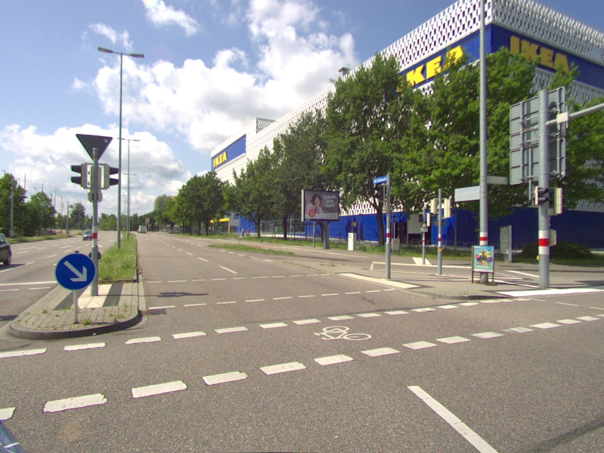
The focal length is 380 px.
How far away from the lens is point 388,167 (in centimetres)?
3363

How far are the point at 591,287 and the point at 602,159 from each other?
17.2 meters

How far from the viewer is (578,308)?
32.1ft

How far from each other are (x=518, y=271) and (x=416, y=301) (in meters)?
15.8

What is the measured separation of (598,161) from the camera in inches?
1072

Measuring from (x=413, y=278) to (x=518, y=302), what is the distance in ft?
23.4

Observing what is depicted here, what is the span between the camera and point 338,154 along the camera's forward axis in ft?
119

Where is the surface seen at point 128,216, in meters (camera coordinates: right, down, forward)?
(-21.00, -1.14, 44.34)

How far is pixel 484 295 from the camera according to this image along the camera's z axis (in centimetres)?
1161

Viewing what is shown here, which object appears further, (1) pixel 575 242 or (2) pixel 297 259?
(1) pixel 575 242

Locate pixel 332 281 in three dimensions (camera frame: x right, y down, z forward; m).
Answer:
(1.17, 2.04, 14.68)

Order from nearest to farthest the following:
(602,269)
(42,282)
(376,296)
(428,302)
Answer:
1. (428,302)
2. (376,296)
3. (42,282)
4. (602,269)

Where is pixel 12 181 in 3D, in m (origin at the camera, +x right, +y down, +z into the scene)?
(-48.34, -7.39, 60.07)

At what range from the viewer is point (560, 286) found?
14630 mm

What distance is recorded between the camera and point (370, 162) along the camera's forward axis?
33378mm

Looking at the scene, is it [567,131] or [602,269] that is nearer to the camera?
[567,131]

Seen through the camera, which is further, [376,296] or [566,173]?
[566,173]

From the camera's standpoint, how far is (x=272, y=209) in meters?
58.0

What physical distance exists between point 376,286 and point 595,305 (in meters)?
5.80

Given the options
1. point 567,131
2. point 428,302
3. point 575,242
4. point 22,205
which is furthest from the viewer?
point 22,205

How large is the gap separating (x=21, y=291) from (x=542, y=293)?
55.1ft

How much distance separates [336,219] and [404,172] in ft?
25.1

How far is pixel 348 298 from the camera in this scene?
1068 centimetres
